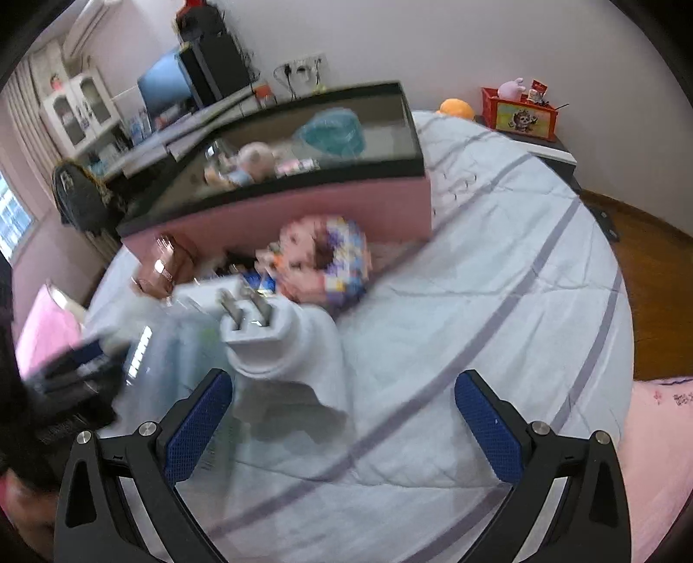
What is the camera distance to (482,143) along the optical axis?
21.8 cm

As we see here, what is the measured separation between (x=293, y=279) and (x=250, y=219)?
0.204 feet

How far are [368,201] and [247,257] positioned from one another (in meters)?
0.094

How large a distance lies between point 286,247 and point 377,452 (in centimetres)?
11.3

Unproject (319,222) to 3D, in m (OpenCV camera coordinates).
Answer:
(-0.013, -0.042, 0.148)

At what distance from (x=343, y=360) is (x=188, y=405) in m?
0.073

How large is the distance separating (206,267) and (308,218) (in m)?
0.106

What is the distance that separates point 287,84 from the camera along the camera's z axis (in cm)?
105.6

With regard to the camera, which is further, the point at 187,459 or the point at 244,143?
the point at 244,143

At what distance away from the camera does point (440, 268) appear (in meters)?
0.148

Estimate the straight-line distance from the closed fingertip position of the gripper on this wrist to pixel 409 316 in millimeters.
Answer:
43

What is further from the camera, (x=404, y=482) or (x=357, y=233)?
(x=357, y=233)

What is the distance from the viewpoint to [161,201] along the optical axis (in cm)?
24.5

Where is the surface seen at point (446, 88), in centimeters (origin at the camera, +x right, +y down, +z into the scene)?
(49.5, -98.4, 89.9)

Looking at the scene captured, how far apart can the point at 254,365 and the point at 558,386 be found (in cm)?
13.9

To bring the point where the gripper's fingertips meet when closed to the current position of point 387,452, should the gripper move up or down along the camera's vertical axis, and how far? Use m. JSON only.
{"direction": "down", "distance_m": 0.031}

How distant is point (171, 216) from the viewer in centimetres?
17.1

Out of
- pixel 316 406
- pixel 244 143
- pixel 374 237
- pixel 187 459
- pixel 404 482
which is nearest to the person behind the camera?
pixel 187 459

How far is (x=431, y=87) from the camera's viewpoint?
924 millimetres

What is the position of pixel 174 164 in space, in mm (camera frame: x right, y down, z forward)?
(-210, -166, 258)

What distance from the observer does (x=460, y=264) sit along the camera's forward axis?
14.6 cm

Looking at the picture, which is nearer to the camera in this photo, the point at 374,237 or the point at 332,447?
the point at 332,447

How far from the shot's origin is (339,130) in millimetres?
200

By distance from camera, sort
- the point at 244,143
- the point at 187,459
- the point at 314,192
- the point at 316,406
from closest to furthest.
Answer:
the point at 187,459
the point at 316,406
the point at 314,192
the point at 244,143

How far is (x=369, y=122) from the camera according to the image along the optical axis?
29.2 centimetres

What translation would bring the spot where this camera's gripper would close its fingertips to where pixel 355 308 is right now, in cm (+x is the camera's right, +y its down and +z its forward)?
(0.7, -3.0, 1.8)

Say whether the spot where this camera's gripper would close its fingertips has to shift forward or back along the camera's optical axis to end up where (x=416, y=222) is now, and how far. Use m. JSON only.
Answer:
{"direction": "forward", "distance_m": 0.024}
